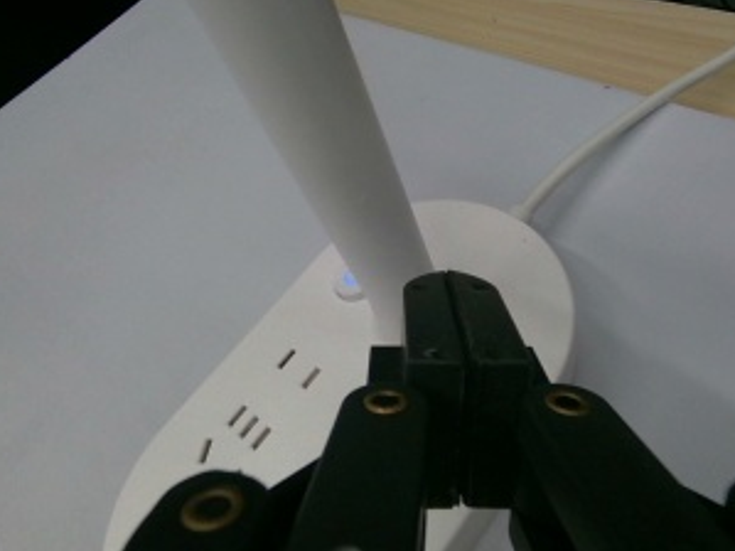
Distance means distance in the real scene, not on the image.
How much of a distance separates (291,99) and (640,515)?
82mm

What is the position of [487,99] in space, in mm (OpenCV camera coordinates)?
(61, -88, 266)

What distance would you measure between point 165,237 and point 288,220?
7.2 centimetres

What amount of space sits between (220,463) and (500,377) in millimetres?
126

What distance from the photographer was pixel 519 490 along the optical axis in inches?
2.86

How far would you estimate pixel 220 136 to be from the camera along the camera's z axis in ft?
1.056

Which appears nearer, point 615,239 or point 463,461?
point 463,461

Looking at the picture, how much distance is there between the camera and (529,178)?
0.760 feet

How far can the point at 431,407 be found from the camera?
0.074m

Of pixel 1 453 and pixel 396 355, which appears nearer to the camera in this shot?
pixel 396 355

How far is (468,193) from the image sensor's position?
0.238 meters

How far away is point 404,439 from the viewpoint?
0.061 meters

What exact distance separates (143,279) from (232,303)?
0.195 feet

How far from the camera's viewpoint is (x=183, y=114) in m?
0.348

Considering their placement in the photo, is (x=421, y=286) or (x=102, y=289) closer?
(x=421, y=286)

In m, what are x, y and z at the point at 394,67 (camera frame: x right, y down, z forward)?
(0.016, -0.119, 0.305)

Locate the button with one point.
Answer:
(347,281)

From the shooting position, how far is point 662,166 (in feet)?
0.700
